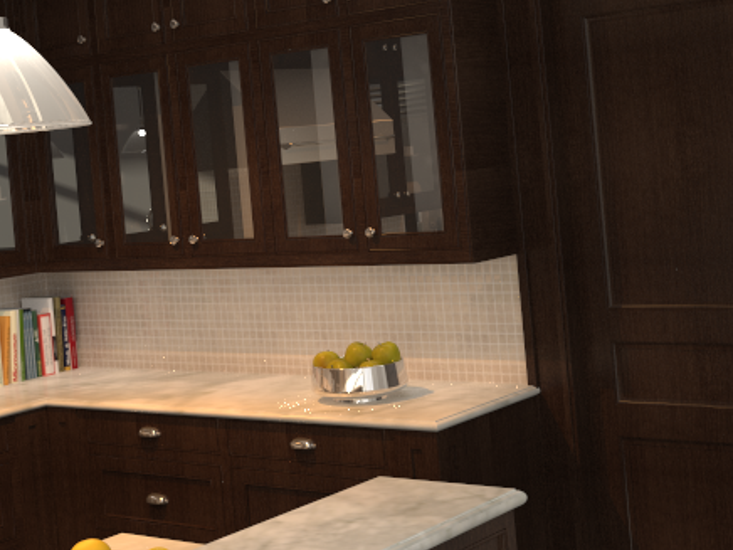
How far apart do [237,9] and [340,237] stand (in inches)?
34.7

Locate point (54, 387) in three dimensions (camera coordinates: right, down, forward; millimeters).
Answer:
(-1195, 434, 5652)

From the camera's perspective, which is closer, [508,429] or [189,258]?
[508,429]

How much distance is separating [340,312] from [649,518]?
1261 millimetres

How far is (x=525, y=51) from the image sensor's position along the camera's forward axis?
4815mm

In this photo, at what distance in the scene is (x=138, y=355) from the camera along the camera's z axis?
5976 mm

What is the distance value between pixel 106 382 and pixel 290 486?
1171 mm

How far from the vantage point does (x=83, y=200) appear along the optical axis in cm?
564

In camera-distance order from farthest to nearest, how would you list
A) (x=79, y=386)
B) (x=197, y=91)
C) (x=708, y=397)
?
(x=79, y=386) → (x=197, y=91) → (x=708, y=397)

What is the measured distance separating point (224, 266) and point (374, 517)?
8.89 feet

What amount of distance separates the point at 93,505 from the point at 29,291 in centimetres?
118

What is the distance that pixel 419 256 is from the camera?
15.7 feet

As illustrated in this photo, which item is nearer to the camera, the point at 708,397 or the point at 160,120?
the point at 708,397

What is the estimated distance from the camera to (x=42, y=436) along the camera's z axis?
541 centimetres

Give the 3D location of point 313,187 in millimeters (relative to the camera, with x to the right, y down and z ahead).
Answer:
(-179, -295, 5004)

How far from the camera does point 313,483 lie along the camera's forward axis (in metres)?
4.76

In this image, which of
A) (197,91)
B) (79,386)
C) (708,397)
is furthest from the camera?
(79,386)

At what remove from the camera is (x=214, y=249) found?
17.3ft

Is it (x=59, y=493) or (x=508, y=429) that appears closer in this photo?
(x=508, y=429)

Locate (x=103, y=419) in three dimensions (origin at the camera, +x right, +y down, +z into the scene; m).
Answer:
(-0.94, 0.52, 5.28)

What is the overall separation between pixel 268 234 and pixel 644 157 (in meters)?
1.29

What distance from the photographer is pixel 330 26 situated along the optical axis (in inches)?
192

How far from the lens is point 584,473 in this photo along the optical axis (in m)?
4.93
